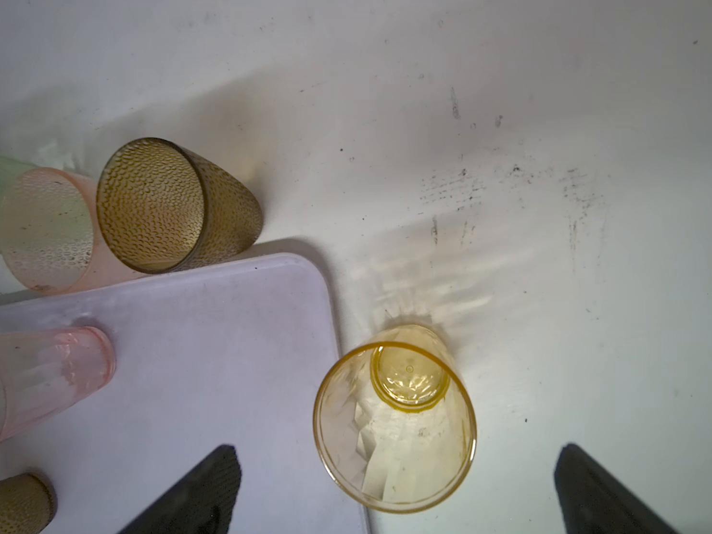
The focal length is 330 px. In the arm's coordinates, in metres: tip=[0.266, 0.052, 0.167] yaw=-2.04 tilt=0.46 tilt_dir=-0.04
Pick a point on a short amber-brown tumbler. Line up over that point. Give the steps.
Short amber-brown tumbler: at (180, 217)
Spot straight below the gripper: (435, 337)
Gap right in the image ≈ -0.186 m
Gap up in the image ≈ 0.084 m
Image right, in the arm's axes = (cos(yaw), sin(yaw)) = (cos(-2.04), sin(-2.04)) = (-0.452, -0.892)
Image up, in the arm's axes = (-sin(yaw), cos(yaw)) = (0.892, -0.452)
Move = gap right · image right + gap up · image up = -0.186 · (-0.452, -0.892) + 0.084 · (0.892, -0.452) = (0.159, 0.128) m
New position = tip + move = (0.266, 0.052) + (0.159, 0.128) = (0.425, 0.180) m
Distance to move = √(0.159² + 0.128²) = 0.204 m
Lined up before the move (within 0.02 m)? 0.204 ≥ 0.02, so no
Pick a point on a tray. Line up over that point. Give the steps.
Tray: at (222, 335)
Spot straight below the gripper: (435, 337)
Gap right in the image ≈ -0.176 m
Gap up in the image ≈ -0.004 m
Image right, in the arm's axes = (cos(yaw), sin(yaw)) = (cos(-2.04), sin(-2.04)) = (-0.452, -0.892)
Image up, in the arm's axes = (-sin(yaw), cos(yaw)) = (0.892, -0.452)
Move = gap right · image right + gap up · image up = -0.176 · (-0.452, -0.892) + (-0.004) · (0.892, -0.452) = (0.076, 0.159) m
New position = tip + move = (0.266, 0.052) + (0.076, 0.159) = (0.342, 0.211) m
Distance to move = √(0.076² + 0.159²) = 0.176 m
Lined up before the move (within 0.02 m)? 0.176 ≥ 0.02, so no
